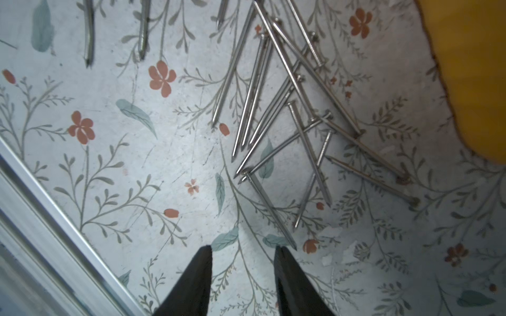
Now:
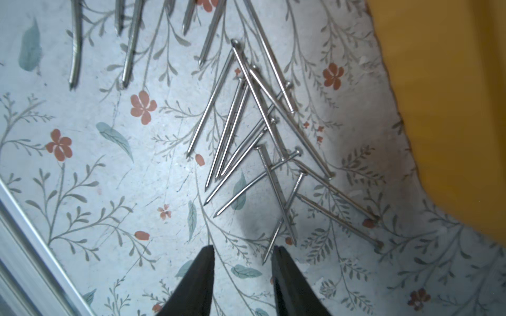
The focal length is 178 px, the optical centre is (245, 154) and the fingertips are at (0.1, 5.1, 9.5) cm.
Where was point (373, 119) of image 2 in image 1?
[405, 67]
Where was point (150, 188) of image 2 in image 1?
[176, 164]
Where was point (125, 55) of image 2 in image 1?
[139, 24]
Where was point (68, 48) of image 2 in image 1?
[80, 22]
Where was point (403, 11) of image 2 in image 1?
out of view
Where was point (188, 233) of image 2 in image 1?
[217, 207]
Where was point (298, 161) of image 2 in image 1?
[328, 121]
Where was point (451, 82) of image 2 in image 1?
out of view
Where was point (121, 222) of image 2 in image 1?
[149, 201]
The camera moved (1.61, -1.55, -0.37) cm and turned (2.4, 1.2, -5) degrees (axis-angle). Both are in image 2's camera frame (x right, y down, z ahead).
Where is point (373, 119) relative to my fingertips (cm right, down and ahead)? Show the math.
Match in image 1: (405, 67)
Lens distortion: small
Without the rotation = (405, 67) rotated by (-2.4, -1.2, 5) degrees = (402, 91)
Parallax in x = 402 - 373 = 29 px
Pixels from centre = 402 - 245 = 157 px
Depth = (focal length * move right - pixels from centre * move ahead) / parallax = (178 * 1.61 - 157 * (-0.37)) / 29 = (286.58 - (-58.09)) / 29 = 344.67 / 29 = 11.9 cm
Right of the camera = (x - centre x) * depth / focal length = (373 - 245) * 11.9 / 178 = 8.6 cm
Down from the camera = (y - centre y) * depth / focal length = (119 - 154) * 11.9 / 178 = -2.3 cm
Offset = (right, down, depth) - fingertips = (8.6, -2.3, 11.9) - (0.1, 5.1, 9.5) = (8.5, -7.4, 2.4) cm
Is that point where the fingertips would close? no
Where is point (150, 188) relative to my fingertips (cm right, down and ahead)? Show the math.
Match in image 1: (176, 164)
Lens distortion: small
Without the rotation = (176, 164) rotated by (-2.4, -1.2, 5) degrees = (171, 165)
Parallax in y = 165 - 188 = -23 px
Pixels from centre = 165 - 154 = 11 px
Depth = (focal length * move down - pixels from centre * move ahead) / parallax = (178 * (-1.55) - 11 * (-0.37)) / (-23) = (-275.9 - (-4.07)) / (-23) = -271.83 / (-23) = 11.8 cm
Right of the camera ≈ -6.3 cm
Down from the camera ≈ 2.1 cm
Offset = (right, down, depth) - fingertips = (-6.3, 2.1, 11.8) - (0.1, 5.1, 9.5) = (-6.4, -3.0, 2.3) cm
Is that point where the fingertips would close? no
